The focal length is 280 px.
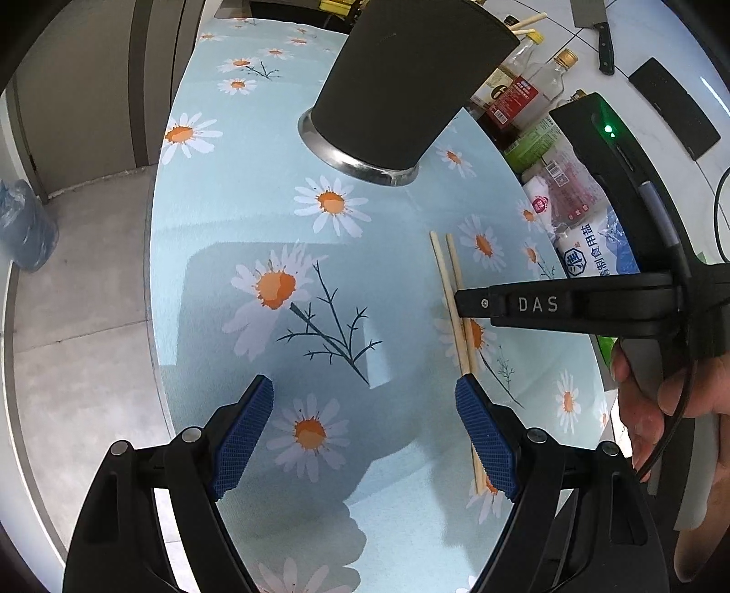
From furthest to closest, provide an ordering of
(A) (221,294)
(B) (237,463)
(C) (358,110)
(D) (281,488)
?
1. (C) (358,110)
2. (A) (221,294)
3. (D) (281,488)
4. (B) (237,463)

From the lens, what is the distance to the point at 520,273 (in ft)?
0.862

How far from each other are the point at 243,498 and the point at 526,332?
0.250 metres

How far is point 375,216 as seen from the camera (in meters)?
0.196

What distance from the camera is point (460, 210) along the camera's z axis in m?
0.254

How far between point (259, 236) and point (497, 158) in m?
0.381

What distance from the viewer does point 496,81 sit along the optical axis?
352mm

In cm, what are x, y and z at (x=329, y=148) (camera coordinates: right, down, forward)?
(-2.9, -12.3, 19.5)

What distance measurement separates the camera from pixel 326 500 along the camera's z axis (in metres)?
0.111

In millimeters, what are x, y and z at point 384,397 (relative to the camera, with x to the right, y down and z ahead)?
(9, 50, 147)

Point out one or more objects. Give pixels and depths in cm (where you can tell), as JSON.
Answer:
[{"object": "water bottle", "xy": [23, 227]}, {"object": "black utensil cup", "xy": [402, 86], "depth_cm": 14.1}, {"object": "knife", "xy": [605, 52]}]

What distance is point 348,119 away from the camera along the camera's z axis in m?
0.172

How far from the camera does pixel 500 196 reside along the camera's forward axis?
0.316 metres

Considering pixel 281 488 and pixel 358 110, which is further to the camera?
pixel 358 110

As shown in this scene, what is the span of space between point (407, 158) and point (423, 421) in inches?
7.77

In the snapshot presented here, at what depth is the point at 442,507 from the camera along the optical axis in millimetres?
132

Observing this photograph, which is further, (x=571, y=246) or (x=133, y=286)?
(x=133, y=286)

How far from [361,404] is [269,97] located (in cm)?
27.8
